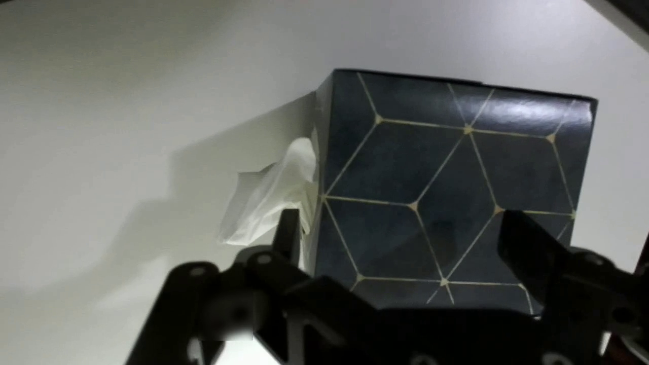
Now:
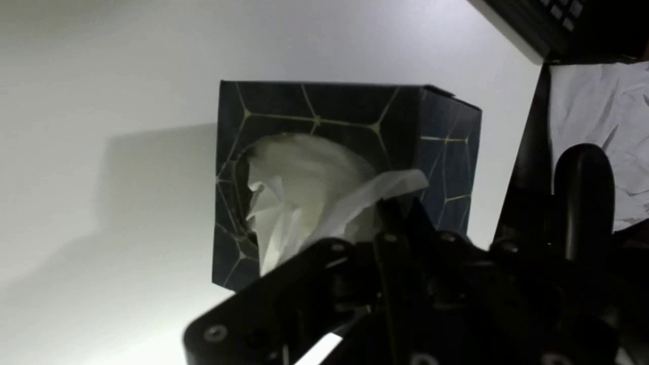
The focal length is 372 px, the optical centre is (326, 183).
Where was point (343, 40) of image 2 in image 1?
[461, 72]
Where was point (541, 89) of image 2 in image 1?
out of view
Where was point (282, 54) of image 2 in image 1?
hidden
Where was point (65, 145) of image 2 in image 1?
[197, 178]
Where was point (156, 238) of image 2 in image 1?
hidden
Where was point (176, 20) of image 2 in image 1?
[298, 61]
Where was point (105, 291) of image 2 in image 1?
hidden
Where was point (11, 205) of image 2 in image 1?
[152, 230]
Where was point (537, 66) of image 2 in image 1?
out of view
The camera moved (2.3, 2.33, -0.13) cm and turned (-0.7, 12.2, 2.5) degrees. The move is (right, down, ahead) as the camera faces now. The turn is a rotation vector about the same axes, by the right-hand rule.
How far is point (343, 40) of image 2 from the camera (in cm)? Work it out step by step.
Match in image 1: (461, 72)
Lens distortion: small
Corrected for the turn = (461, 72) rotated by (0.7, -12.2, -2.5) degrees = (372, 69)
Disparity in x = 372 − 343 = 29 px
Pixels from centre = 372 − 326 = 46 px
Depth = (focal length × move right − pixels from centre × move ahead) / disparity = (372 × 2.3 − 46 × (-0.13)) / 29 = (855.6 − (-5.98)) / 29 = 861.58 / 29 = 29.7 cm
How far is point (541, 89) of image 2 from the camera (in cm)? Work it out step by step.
Match in image 1: out of view, so can't triangulate
Depth by eye ≈ 73.6 cm
